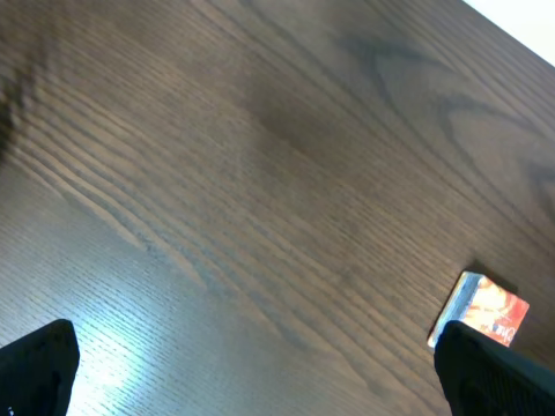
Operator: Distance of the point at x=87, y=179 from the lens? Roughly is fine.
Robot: It's about 29 centimetres away.
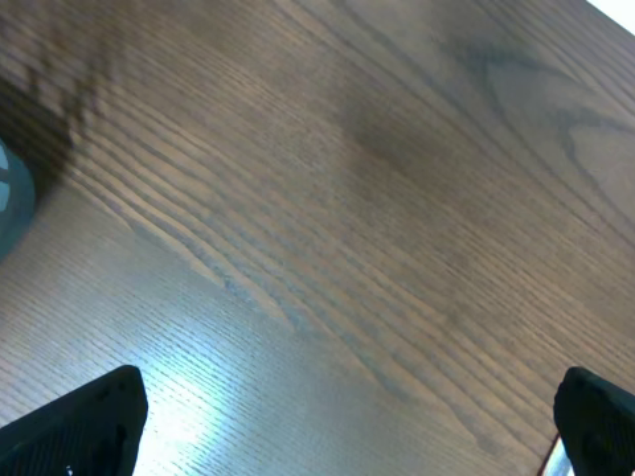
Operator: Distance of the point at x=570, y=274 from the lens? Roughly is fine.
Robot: It's about 32 centimetres away.
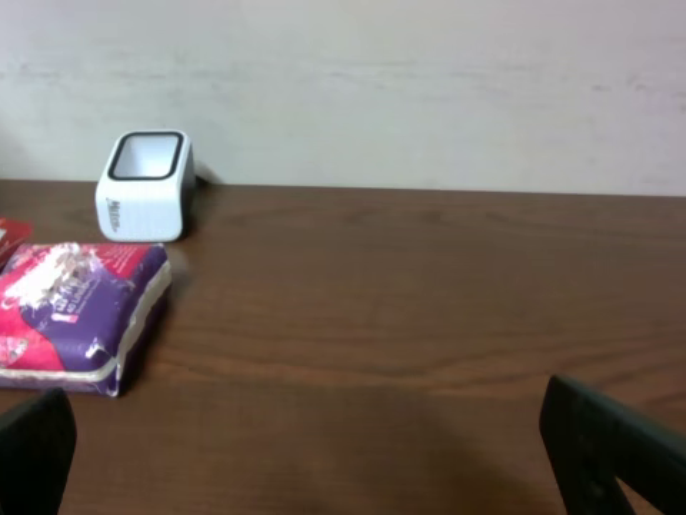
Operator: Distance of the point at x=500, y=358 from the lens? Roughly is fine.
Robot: It's about 36 centimetres away.
